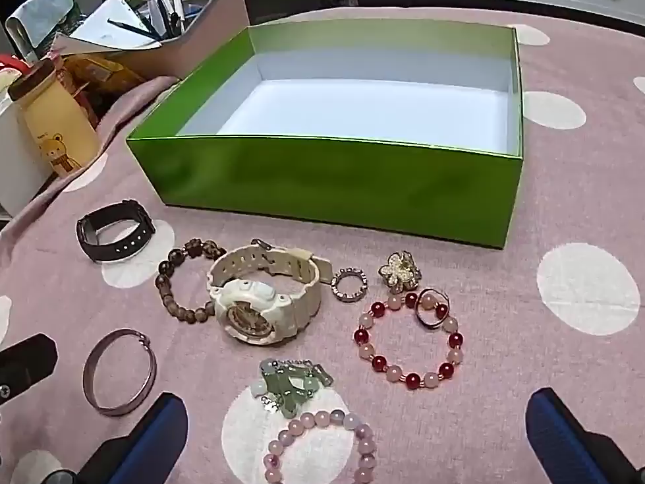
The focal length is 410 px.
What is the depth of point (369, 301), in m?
0.24
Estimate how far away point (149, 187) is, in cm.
33.6
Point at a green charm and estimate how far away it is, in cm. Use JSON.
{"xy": [289, 384], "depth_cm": 19.3}
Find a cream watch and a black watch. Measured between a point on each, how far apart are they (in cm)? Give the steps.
Cream watch: pixel (259, 315), depth ~ 21.6 cm
Black watch: pixel (87, 226), depth ~ 28.9 cm
Difference in the image plane ~ 18.8 cm
Depth difference = 28.9 - 21.6 = 7.3 cm
Distance = sqrt(difference in the image plane**2 + depth difference**2) = sqrt(18.8**2 + 7.3**2) = 20.2 cm
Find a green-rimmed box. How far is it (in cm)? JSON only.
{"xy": [388, 124], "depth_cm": 33.6}
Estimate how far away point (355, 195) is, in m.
0.25
